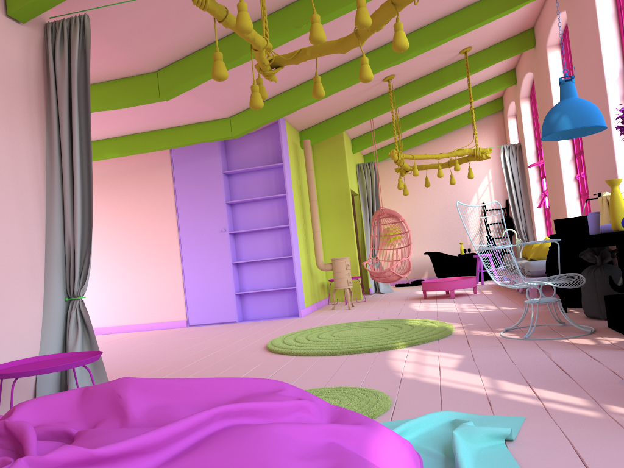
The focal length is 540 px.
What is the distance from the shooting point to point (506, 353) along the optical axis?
13.3ft

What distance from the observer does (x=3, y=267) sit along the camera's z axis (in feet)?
10.9

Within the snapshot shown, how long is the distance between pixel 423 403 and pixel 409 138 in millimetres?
10689

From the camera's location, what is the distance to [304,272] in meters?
8.59

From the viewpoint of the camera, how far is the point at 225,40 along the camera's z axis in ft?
17.6

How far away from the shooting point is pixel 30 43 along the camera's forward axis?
3.76 meters

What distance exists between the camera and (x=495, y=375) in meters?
3.41

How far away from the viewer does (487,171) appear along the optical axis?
12.7 m

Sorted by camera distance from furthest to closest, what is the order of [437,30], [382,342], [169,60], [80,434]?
1. [437,30]
2. [169,60]
3. [382,342]
4. [80,434]

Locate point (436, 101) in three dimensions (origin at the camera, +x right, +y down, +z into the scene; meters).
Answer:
(2.47, -2.76, 10.76)

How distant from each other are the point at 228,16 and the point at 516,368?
113 inches

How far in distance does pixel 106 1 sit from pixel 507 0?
4878 millimetres

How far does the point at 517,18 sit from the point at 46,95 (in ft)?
22.0

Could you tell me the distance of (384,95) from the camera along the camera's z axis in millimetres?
9054

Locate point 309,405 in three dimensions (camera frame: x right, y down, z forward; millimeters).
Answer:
(-9, 551, 1801)

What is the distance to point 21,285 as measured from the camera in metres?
3.43

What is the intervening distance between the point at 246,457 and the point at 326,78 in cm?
645

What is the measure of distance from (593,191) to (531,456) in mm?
5232

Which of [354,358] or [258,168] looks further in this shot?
[258,168]

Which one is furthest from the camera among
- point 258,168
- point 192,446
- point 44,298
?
point 258,168

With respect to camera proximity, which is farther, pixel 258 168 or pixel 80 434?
pixel 258 168

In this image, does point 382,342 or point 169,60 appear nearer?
point 382,342

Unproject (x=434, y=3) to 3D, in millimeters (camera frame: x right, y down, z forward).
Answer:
(1448, -2800, 6403)
